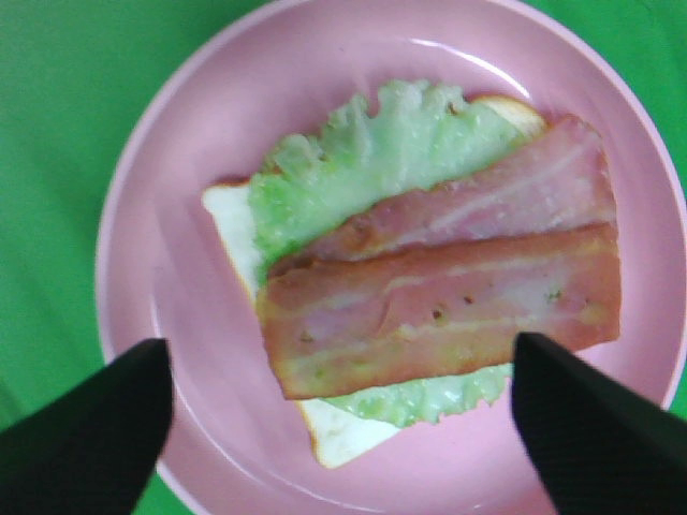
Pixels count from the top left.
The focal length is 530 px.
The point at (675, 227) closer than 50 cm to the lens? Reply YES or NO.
YES.
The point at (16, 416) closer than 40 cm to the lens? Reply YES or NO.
YES.
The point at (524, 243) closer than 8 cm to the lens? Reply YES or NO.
NO.
